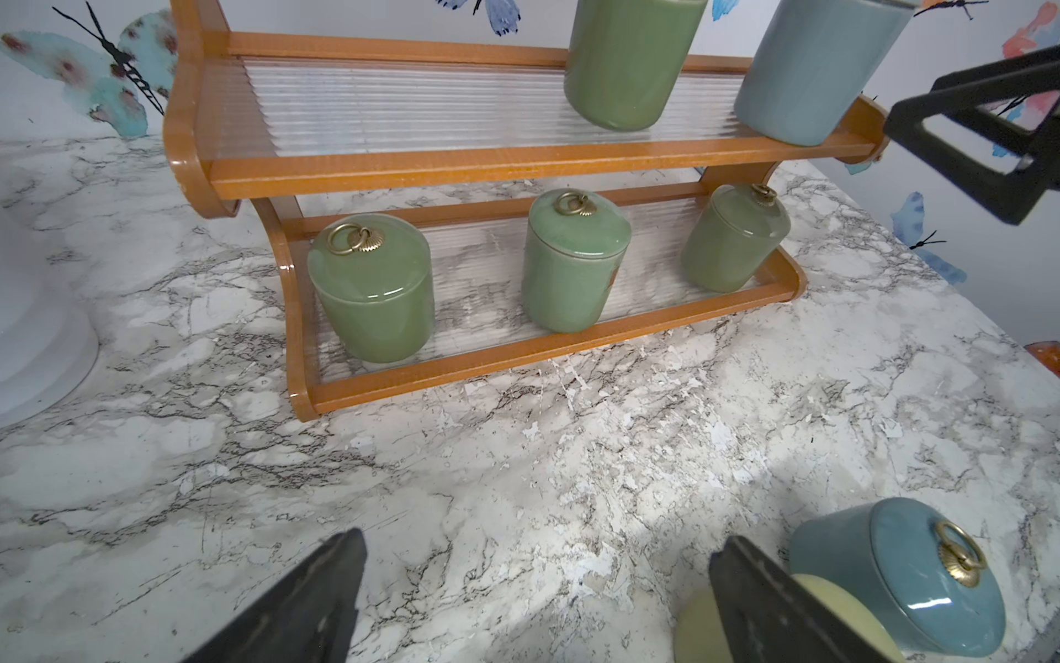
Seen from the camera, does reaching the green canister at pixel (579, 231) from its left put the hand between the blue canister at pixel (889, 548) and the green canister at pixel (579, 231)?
No
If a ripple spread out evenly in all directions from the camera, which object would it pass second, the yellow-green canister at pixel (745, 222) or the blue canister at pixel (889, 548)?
The yellow-green canister
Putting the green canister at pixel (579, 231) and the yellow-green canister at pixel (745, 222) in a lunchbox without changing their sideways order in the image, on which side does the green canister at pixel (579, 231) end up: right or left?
Left
